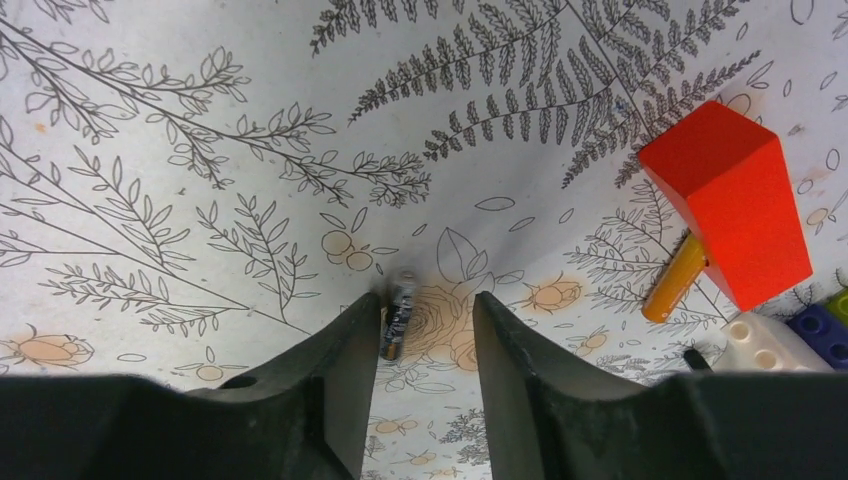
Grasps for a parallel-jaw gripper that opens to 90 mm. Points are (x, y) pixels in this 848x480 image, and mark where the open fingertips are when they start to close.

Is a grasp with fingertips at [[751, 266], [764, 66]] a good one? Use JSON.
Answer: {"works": true}

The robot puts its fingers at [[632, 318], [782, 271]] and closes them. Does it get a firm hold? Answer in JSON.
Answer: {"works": false, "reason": "slips"}

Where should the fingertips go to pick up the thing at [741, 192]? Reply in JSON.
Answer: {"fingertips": [[651, 249], [788, 161]]}

